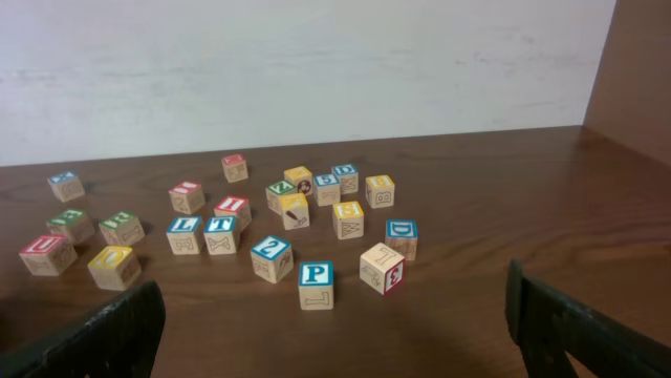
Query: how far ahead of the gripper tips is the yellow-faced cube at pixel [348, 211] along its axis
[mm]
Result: 264
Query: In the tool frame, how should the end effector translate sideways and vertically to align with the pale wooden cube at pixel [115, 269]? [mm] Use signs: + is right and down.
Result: (-202, 128)
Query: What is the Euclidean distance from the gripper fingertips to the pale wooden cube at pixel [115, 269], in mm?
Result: 299
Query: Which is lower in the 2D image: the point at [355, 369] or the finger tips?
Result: the point at [355, 369]
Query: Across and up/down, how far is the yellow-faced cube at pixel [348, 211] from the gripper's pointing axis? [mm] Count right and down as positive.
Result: (16, 111)
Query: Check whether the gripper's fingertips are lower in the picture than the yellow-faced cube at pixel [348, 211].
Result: yes
